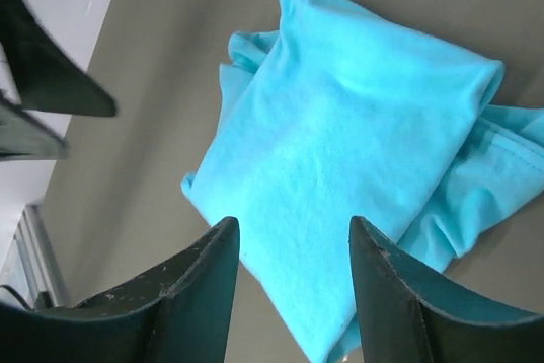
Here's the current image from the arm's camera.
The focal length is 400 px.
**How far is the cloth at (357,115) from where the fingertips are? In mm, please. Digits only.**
105

